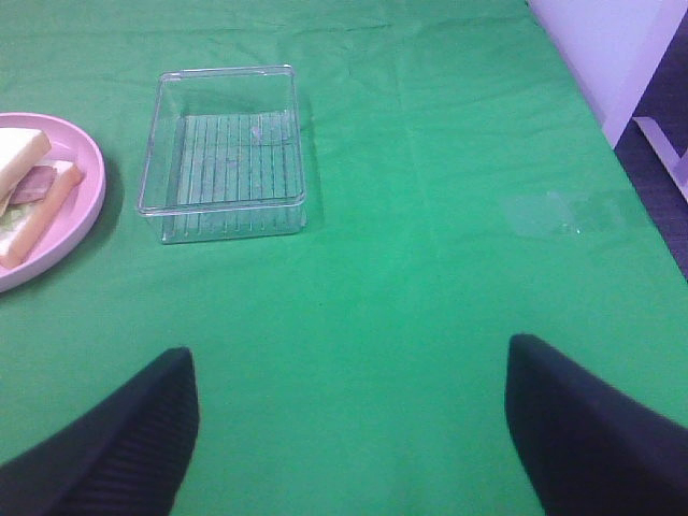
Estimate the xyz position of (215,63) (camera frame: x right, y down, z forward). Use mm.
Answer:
(-150, -203, 627)

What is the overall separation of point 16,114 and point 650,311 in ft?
1.889

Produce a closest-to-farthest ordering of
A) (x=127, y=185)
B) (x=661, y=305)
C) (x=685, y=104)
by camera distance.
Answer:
(x=661, y=305), (x=127, y=185), (x=685, y=104)

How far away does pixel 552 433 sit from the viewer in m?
0.099

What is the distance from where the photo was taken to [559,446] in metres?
0.096

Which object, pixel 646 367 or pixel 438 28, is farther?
pixel 438 28

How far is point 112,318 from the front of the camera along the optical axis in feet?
1.325

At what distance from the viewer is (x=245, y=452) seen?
341 millimetres

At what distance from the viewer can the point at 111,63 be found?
24.51 inches

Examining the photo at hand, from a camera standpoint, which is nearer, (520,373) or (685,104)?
(520,373)

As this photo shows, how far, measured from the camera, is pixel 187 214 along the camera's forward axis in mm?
431

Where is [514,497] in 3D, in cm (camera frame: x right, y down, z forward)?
(10.2, 15.5, 32.5)

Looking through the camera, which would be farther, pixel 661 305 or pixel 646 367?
pixel 661 305

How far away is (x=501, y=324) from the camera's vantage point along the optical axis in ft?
1.320

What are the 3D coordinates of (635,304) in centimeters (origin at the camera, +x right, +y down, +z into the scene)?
(22.2, 5.1, 41.4)

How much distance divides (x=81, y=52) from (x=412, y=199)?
44.0 cm

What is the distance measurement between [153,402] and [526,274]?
38.3 cm

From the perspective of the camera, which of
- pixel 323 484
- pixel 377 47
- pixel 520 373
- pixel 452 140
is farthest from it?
pixel 377 47

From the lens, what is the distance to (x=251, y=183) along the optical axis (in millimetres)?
495

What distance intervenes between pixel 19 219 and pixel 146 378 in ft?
1.321

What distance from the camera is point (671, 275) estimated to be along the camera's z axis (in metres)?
0.433

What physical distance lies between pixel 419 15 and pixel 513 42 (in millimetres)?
125

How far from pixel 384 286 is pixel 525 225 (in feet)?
0.462
